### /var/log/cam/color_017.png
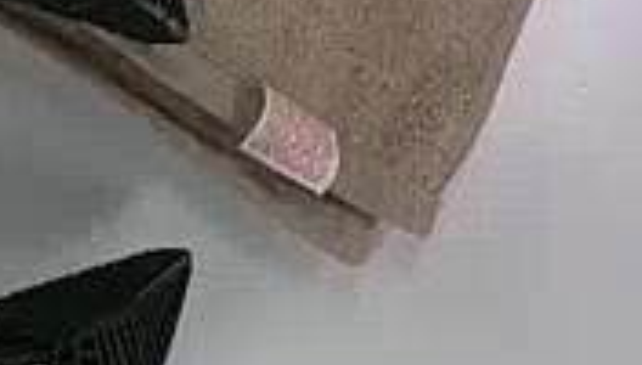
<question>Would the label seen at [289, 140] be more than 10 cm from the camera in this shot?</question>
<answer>Yes.</answer>
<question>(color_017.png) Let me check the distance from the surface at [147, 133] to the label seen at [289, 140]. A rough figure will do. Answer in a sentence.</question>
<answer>The direct distance between the surface at [147, 133] and the label seen at [289, 140] works out to 4 cm.</answer>
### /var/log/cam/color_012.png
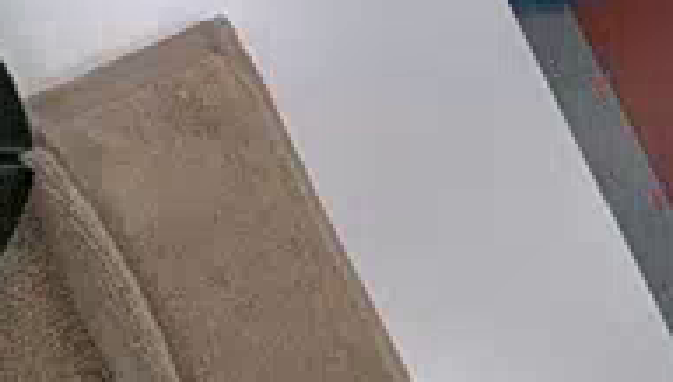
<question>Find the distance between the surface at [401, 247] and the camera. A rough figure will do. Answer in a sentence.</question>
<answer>Judging by eye, the surface at [401, 247] is 36 cm from the camera.</answer>
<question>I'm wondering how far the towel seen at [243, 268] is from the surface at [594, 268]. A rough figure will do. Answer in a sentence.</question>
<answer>The segment joining the surface at [594, 268] and the towel seen at [243, 268] has a length of 23 cm.</answer>
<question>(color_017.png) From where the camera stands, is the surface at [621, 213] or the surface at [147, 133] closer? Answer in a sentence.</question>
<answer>Between the surface at [621, 213] and the surface at [147, 133], the lens is nearest to the surface at [147, 133].</answer>
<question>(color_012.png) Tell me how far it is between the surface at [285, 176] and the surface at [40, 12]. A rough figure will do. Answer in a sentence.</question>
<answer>The distance separating the surface at [285, 176] and the surface at [40, 12] is roughly 12 cm.</answer>
